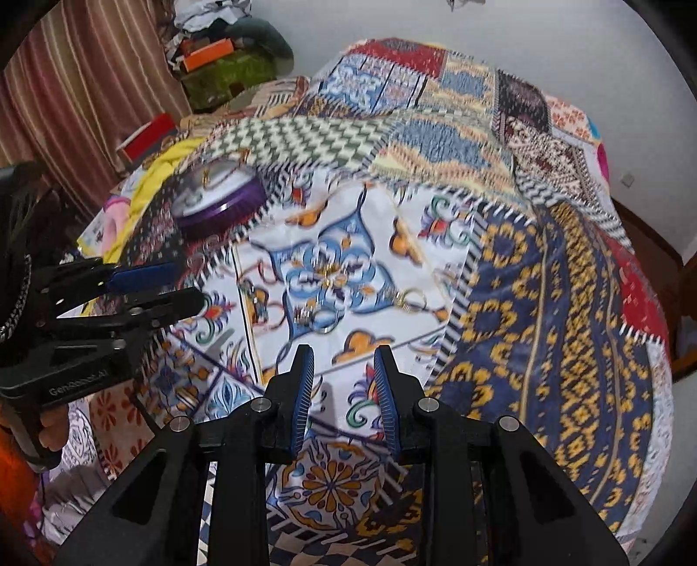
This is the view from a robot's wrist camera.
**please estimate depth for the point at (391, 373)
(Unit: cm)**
9.8 cm

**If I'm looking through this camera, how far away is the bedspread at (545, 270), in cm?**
16.3 cm

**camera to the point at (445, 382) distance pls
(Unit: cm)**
13.5 cm

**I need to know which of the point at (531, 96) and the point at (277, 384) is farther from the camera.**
The point at (531, 96)

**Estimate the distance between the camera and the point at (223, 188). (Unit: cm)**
24.7 cm

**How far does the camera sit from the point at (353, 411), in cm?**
15.5 cm

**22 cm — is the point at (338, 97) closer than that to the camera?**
No

